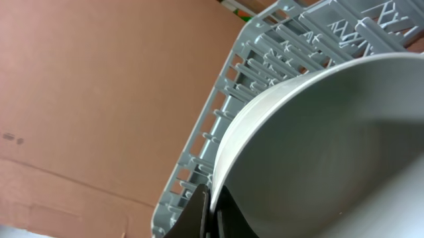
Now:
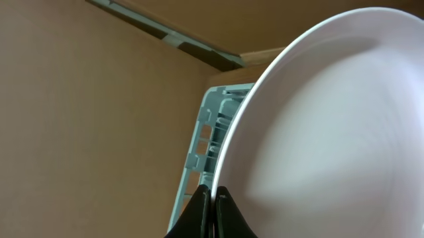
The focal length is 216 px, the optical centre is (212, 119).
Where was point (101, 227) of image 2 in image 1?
[139, 140]
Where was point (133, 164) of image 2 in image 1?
[174, 97]
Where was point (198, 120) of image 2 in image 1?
[232, 50]
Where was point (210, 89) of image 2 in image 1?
[247, 24]
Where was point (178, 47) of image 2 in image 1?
[230, 9]
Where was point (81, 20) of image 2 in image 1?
out of view
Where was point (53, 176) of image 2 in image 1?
[114, 88]
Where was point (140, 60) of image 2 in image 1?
[195, 13]
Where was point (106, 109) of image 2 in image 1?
[162, 46]
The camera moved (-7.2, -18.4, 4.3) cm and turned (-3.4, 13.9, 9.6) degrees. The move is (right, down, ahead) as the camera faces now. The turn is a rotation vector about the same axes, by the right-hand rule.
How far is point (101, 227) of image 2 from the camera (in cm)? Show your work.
Match in image 1: (139, 140)
Lens distortion: small
Without the rotation = (139, 140) rotated by (3.4, -13.9, -9.6) degrees = (79, 147)
Parallax in y = 147 − 227 = -80 px
Pixels from centre = 147 − 119 = 28 px
Depth = (focal length × move down − pixels from centre × move ahead) / parallax = (216 × (-18.4) − 28 × 4.3) / (-80) = (-3974.4 − 120.4) / (-80) = -4094.8 / (-80) = 51.2 cm
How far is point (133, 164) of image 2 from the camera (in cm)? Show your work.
Match in image 1: (174, 97)
Lens distortion: small
Without the rotation = (174, 97) rotated by (3.4, -13.9, -9.6) degrees = (111, 94)
Parallax in y = 94 − 164 = -70 px
Pixels from centre = 94 − 119 = -25 px
Depth = (focal length × move down − pixels from centre × move ahead) / parallax = (216 × (-18.4) − (-25) × 4.3) / (-70) = (-3974.4 − (-107.5)) / (-70) = -3866.9 / (-70) = 55.2 cm
